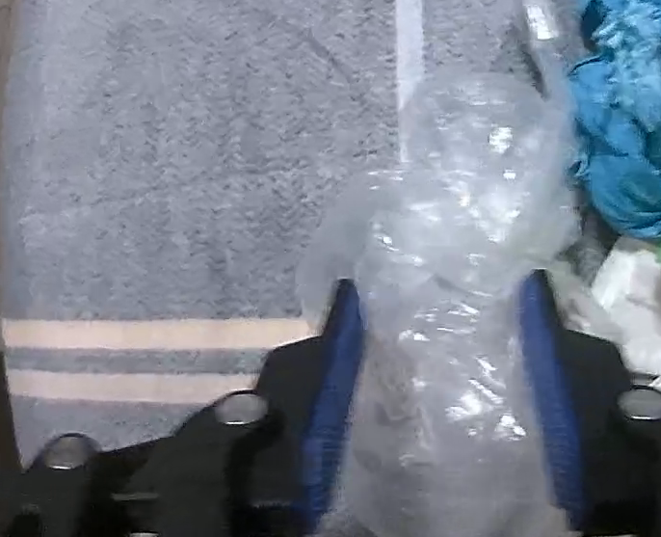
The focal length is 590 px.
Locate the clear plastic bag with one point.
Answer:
(456,246)

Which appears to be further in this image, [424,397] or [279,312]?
[279,312]

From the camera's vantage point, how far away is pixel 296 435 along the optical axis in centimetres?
8.4

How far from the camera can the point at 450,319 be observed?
0.119m

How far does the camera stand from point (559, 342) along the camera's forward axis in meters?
0.094

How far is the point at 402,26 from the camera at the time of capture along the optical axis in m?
0.155

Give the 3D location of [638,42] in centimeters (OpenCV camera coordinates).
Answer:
(6.6, -4.8, 10.9)

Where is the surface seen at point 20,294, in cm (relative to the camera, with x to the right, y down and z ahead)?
(-9.7, 1.2, 16.7)

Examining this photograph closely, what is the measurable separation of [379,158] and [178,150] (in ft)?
0.187

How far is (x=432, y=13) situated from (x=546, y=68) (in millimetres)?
37

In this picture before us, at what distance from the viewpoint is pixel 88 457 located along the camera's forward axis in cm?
7.7

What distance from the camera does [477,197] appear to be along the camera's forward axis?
124mm

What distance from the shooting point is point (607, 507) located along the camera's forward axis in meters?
0.066

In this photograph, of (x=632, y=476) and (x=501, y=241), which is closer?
(x=632, y=476)

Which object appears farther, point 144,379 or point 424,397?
point 144,379

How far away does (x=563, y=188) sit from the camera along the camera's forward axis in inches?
4.86

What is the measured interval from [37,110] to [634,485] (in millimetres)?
185

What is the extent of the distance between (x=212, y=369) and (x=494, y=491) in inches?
3.12
